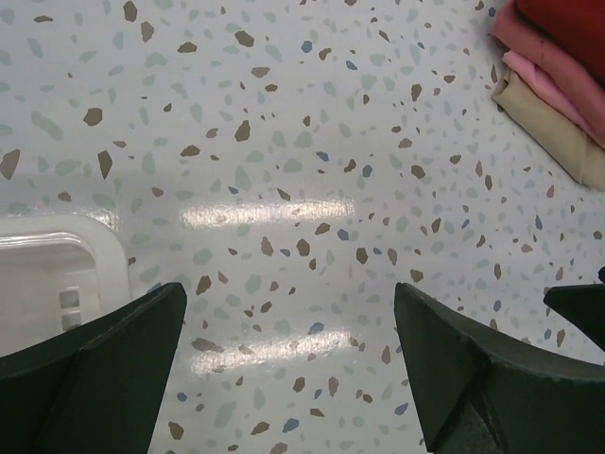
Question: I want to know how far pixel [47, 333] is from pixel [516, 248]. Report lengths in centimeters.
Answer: 54.8cm

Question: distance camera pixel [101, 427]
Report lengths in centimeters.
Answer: 8.7cm

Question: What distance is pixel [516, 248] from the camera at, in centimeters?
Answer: 50.3cm

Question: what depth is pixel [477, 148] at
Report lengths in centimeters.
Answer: 49.1cm

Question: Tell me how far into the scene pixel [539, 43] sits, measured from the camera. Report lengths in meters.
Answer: 0.460m

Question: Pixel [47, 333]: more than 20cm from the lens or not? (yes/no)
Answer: yes

